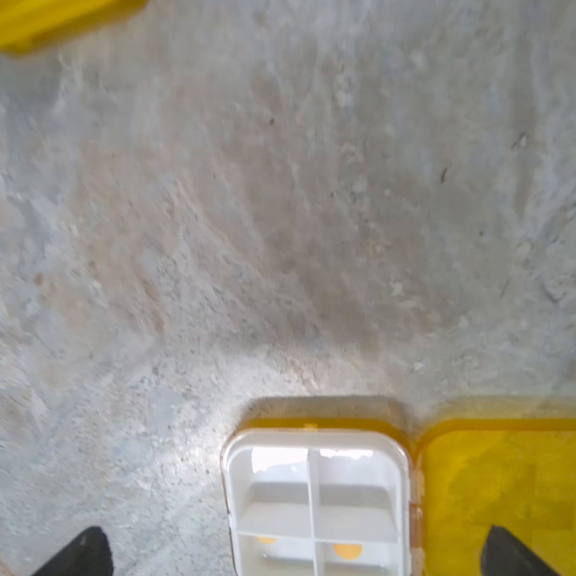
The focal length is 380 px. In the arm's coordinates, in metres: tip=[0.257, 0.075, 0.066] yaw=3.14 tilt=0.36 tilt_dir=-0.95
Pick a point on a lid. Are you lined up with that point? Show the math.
Lid: at (2, 5)
Spot straight below the gripper: (321, 445)
Gap right in the image ≈ -0.101 m
Gap up in the image ≈ 0.139 m
Image right, in the arm's axes = (cos(yaw), sin(yaw)) = (cos(3.14), sin(3.14)) = (-1.000, 0.002)
Image up, in the arm's axes = (-sin(yaw), cos(yaw)) = (-0.002, -1.000)
Move = gap right * image right + gap up * image up = -0.101 * (-1.000, 0.002) + 0.139 * (-0.002, -1.000) = (0.101, -0.139) m
Target = tip + move = (0.257, 0.075) + (0.101, -0.139) = (0.358, -0.064) m
Distance to move = sqrt(0.101^2 + (-0.139)^2) = 0.172 m
Lined up (within 0.02 m)? 0.172 >= 0.02, so no
